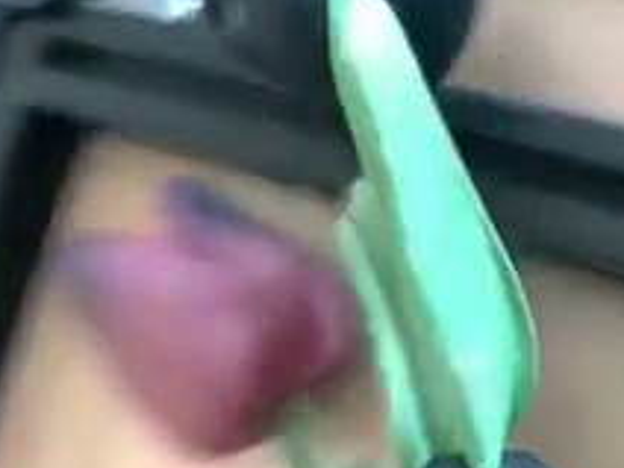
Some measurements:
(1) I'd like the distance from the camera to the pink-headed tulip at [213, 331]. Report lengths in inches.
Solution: Estimated at 5.9 inches.
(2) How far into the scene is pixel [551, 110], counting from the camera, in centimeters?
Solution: Estimated at 14.0 centimeters.
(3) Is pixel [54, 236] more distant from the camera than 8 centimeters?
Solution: Yes
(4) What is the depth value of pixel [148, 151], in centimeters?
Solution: 18.2 centimeters or so.
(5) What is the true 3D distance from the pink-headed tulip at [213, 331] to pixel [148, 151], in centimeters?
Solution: Straight line: 4.7 centimeters.
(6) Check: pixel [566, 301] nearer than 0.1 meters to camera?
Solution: No
